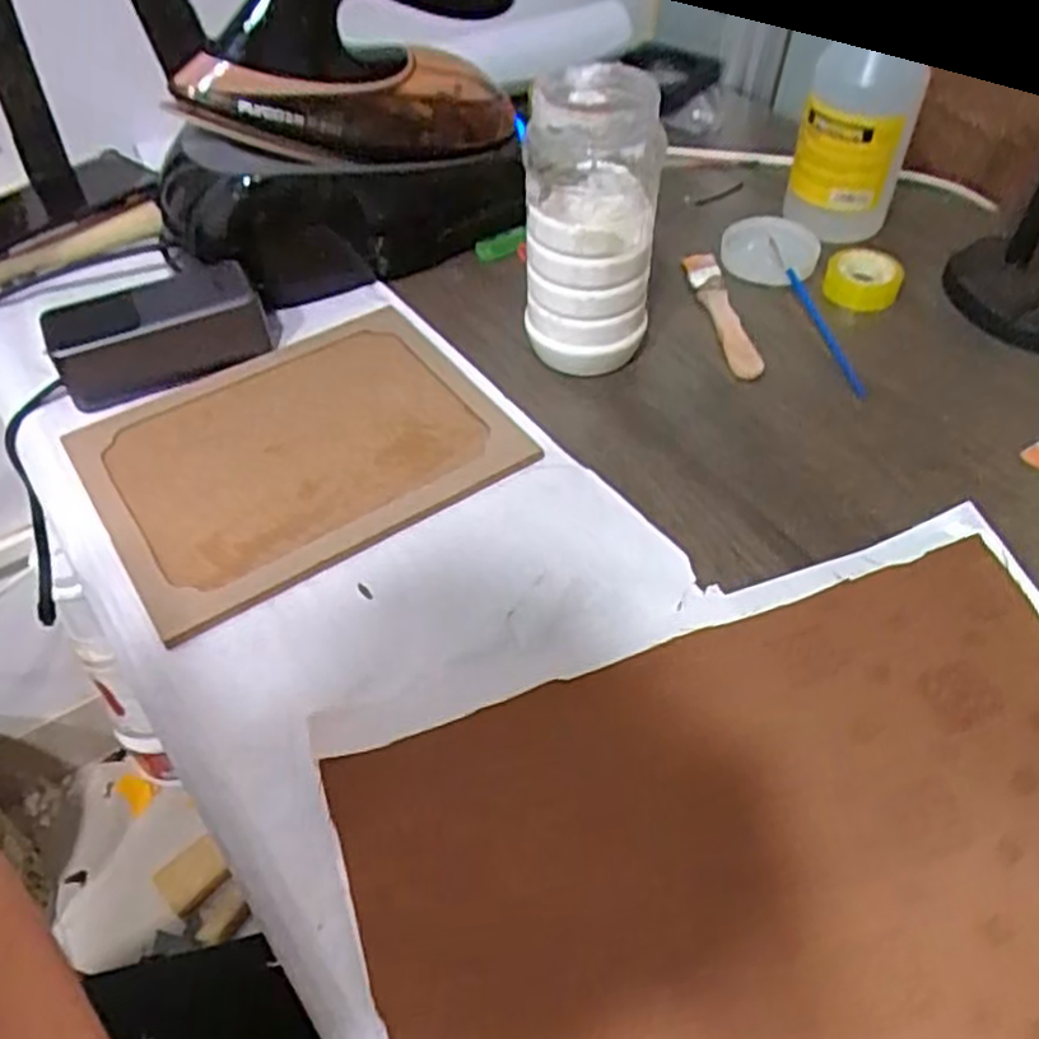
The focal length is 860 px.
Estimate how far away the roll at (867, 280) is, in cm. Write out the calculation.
Opposite edges: (822, 280), (904, 280)
Physical size across the view ≈ 5.8 cm
Size in pixels = 904 − 822 = 82 px
Depth = focal length × physical size / size in pixels = 860 × 5.8 / 82 = 60.8 cm
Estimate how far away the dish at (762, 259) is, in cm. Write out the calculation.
Opposite edges: (719, 251), (820, 251)
Physical size across the view ≈ 7.3 cm
Size in pixels = 820 − 719 = 101 px
Depth = focal length × physical size / size in pixels = 860 × 7.3 / 101 = 62.2 cm
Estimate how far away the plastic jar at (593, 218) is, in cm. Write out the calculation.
Opposite edges: (593, 63), (593, 376)
Physical size across the view ≈ 18.7 cm
Size in pixels = 376 − 63 = 313 px
Depth = focal length × physical size / size in pixels = 860 × 18.7 / 313 = 51.4 cm
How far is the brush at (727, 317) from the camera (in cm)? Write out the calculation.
Opposite edges: (694, 254), (754, 380)
Physical size across the view ≈ 9.6 cm
Size in pixels = √((754 − 694)² + (380 − 254)²) = 140 px
Depth = focal length × physical size / size in pixels = 860 × 9.6 / 140 = 59.0 cm
